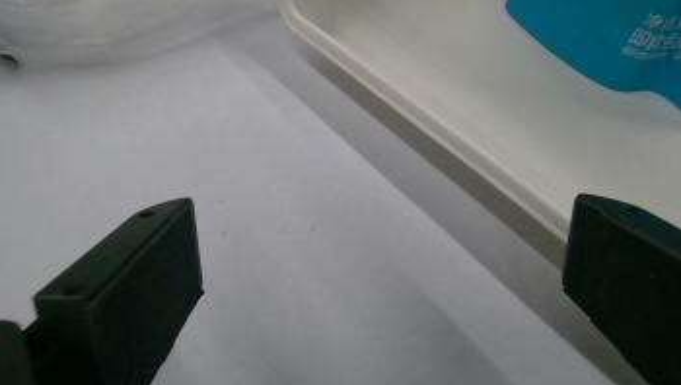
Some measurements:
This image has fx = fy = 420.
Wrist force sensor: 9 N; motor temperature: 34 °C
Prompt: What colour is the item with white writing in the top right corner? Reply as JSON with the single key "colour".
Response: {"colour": "blue"}

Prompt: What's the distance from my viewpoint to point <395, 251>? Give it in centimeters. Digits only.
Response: 14.2

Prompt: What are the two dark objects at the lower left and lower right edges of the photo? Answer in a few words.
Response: The gripper's fingers

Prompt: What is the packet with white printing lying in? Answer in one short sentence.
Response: The packet is lying in a white tray.

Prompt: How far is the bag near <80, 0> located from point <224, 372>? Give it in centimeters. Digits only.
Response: 14.5

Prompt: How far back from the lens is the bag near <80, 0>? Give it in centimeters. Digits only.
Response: 15.9

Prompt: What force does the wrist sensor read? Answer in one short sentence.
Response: The wrist force sensor reads 9 N.

